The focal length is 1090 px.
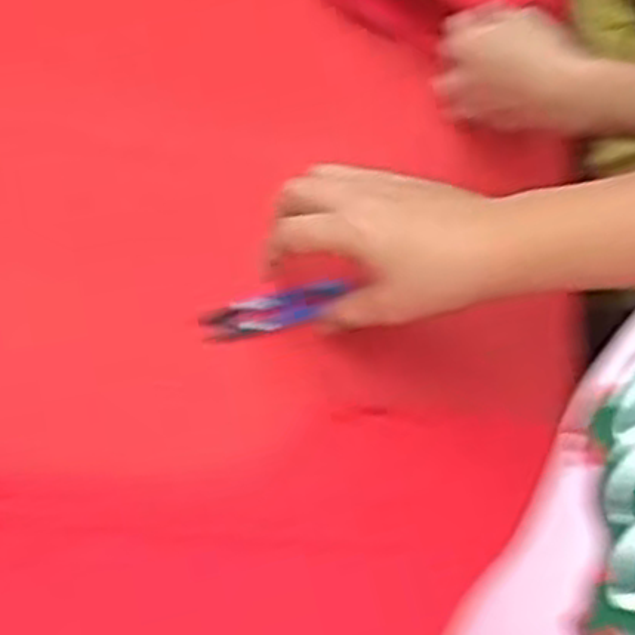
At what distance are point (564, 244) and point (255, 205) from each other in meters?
0.253

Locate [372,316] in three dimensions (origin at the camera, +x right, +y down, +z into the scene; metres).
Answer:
(0.031, -0.001, 0.635)

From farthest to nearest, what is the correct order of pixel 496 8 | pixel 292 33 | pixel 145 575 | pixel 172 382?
1. pixel 292 33
2. pixel 496 8
3. pixel 172 382
4. pixel 145 575

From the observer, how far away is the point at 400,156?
80.0 cm

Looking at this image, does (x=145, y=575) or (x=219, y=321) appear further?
(x=219, y=321)

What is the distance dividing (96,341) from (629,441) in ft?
1.449

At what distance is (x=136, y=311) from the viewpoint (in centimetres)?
70.0

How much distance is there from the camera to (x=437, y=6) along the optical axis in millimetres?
877

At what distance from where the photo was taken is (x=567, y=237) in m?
0.583

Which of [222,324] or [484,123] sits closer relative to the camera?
[222,324]

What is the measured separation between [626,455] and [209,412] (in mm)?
376

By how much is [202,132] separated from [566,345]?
0.314 meters

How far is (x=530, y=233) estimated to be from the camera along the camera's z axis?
1.925ft

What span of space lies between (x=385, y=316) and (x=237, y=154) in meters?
0.226

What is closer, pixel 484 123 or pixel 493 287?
pixel 493 287

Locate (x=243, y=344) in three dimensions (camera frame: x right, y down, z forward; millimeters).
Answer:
(-47, 17, 683)

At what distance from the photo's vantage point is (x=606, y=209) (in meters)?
0.575

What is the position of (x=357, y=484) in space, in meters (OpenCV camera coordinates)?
(0.023, 0.098, 0.637)

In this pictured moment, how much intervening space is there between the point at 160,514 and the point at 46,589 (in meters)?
0.074

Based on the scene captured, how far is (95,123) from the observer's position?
0.793 meters

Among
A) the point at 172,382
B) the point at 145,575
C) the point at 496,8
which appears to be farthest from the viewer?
the point at 496,8

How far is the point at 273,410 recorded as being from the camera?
65.1 cm

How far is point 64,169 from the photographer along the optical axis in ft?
2.509
